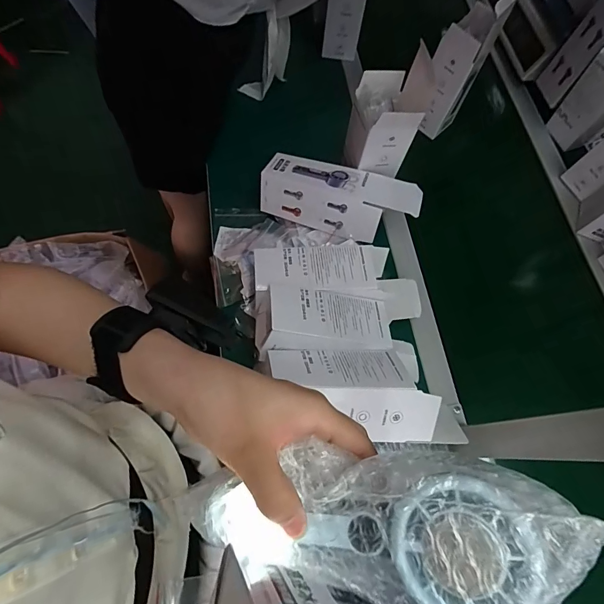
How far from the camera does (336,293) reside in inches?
19.39

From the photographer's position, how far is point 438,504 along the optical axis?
0.158 meters

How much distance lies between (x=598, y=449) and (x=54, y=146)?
85.17 inches

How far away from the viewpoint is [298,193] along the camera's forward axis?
58.3 cm

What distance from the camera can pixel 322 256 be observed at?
0.517 metres

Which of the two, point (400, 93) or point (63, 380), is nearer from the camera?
point (63, 380)

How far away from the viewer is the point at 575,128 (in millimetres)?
707

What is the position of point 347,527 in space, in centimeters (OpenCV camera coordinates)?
(2.1, 10.6, 17.8)

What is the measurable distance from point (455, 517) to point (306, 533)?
0.071 meters

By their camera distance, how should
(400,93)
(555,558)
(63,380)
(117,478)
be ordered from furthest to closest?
(400,93), (63,380), (117,478), (555,558)

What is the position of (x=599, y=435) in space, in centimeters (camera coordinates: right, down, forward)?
(21.7, 9.7, 27.5)

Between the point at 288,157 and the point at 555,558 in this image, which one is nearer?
the point at 555,558

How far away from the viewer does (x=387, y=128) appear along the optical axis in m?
0.523

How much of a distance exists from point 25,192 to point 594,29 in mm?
2211

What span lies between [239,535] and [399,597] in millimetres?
77

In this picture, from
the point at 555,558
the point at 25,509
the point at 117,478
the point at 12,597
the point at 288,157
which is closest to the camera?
the point at 555,558

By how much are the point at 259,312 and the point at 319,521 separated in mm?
334

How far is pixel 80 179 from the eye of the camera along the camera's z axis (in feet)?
6.214

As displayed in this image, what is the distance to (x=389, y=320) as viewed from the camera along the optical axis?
54.6 centimetres

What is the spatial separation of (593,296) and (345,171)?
52.9cm

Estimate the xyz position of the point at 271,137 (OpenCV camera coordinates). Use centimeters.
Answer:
(-6.9, -37.0, 85.1)

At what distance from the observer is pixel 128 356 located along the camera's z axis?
21.9 cm

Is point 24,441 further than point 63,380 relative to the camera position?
No
